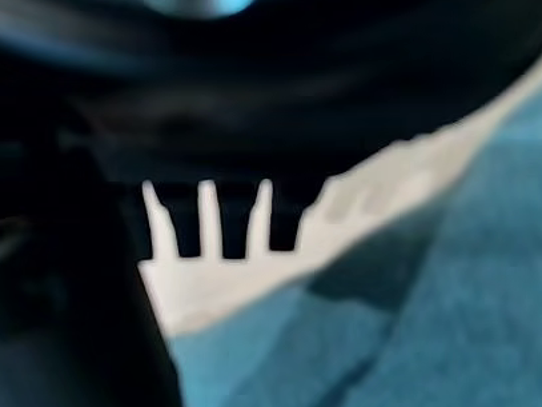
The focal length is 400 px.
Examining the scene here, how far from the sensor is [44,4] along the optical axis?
0.148 feet

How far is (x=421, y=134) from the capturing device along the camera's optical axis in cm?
6.8

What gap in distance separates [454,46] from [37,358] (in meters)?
0.071

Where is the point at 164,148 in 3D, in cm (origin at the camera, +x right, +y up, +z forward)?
(-1.7, 0.9, 6.5)

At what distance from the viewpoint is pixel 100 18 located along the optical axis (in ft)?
0.153

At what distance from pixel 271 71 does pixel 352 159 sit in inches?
1.01

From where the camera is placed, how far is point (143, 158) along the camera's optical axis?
69 mm

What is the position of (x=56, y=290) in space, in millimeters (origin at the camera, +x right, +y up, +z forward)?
(-31, -13, 55)

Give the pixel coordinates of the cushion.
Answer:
(442,392)

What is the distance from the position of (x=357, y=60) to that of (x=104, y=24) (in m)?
0.030

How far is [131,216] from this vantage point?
0.107 meters

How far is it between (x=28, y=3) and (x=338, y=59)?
0.118ft

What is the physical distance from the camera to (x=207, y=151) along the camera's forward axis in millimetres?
67

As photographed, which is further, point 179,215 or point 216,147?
point 179,215

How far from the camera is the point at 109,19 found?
0.153ft

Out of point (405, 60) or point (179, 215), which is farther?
point (179, 215)

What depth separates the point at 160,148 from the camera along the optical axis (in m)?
0.065

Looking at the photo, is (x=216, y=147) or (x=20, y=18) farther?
(x=216, y=147)
